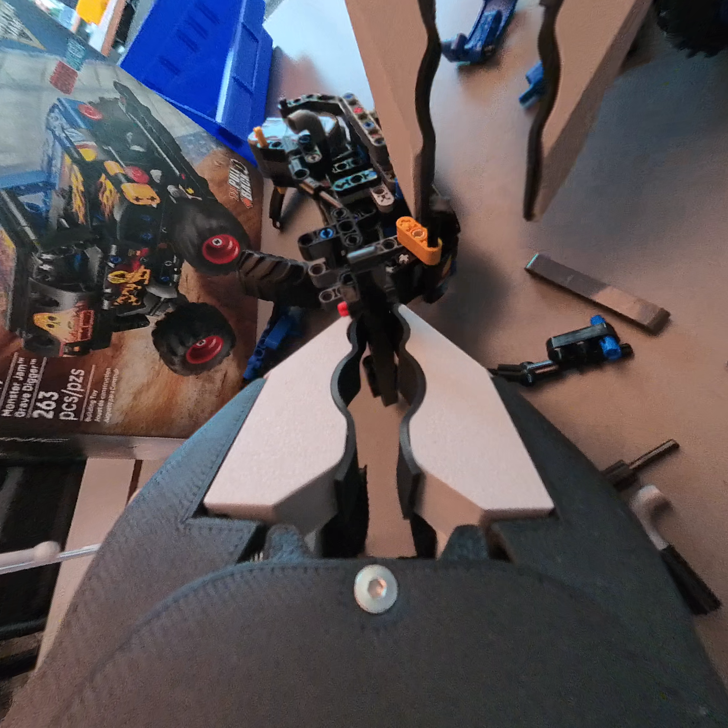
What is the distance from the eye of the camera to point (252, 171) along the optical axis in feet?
1.08

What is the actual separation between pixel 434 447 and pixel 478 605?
0.03 meters

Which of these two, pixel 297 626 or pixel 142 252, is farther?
pixel 142 252

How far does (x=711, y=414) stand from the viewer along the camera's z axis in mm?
106

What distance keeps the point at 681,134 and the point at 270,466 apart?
187mm

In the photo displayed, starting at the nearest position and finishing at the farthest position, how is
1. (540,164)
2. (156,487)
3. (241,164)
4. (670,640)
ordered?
(670,640) → (156,487) → (540,164) → (241,164)

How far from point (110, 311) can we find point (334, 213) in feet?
0.51

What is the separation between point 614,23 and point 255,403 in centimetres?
12.6

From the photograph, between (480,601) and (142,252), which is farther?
(142,252)

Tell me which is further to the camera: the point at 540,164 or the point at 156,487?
the point at 540,164

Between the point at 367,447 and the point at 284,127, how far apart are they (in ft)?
0.56

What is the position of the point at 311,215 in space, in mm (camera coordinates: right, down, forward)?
(-41, -118, 273)

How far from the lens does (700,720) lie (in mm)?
40

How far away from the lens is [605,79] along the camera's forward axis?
85 mm

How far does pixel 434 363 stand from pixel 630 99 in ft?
0.50

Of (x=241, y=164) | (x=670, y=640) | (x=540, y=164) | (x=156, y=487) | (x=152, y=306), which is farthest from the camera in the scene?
(x=241, y=164)

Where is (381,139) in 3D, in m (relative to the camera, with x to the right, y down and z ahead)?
(0.008, -0.094, 0.142)

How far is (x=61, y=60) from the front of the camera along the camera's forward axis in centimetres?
22.0

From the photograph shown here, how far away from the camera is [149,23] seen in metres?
0.40

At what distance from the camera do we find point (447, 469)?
0.07m

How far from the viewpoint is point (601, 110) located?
0.15 meters

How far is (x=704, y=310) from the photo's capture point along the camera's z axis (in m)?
0.11

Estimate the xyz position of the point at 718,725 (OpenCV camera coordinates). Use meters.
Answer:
(0.042, 0.042, 0.041)
